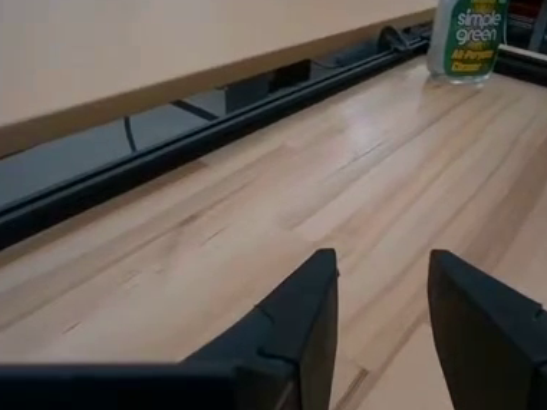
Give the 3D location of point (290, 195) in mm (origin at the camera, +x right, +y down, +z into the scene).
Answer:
(16, -8, 399)

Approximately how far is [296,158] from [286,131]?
0.189 feet

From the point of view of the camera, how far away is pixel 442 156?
0.453m

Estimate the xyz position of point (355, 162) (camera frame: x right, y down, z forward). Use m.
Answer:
(0.079, -0.041, 0.442)

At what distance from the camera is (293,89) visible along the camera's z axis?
1.811 feet

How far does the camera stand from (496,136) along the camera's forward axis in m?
0.492

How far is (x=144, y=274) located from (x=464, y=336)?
0.894 feet

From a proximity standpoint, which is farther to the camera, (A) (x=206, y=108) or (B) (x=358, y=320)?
(A) (x=206, y=108)

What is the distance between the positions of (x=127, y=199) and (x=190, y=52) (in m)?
0.267

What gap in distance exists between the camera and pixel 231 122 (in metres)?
0.477

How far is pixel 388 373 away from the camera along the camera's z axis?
0.254m

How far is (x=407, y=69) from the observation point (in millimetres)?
669

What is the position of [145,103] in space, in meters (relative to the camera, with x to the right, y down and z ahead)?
(-0.128, -0.104, 0.502)

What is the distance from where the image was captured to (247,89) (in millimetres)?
597

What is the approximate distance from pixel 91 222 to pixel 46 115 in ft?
0.431

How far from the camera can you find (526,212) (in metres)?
0.372

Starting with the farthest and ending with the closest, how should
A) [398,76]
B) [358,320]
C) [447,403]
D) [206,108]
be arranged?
[398,76], [206,108], [358,320], [447,403]

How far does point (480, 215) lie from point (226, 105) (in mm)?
310

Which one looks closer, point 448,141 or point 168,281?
point 168,281

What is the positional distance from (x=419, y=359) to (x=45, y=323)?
0.217 meters

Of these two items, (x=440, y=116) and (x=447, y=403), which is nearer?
(x=447, y=403)

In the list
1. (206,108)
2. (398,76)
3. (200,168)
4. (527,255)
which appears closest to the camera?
(527,255)

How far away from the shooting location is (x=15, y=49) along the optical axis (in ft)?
1.886
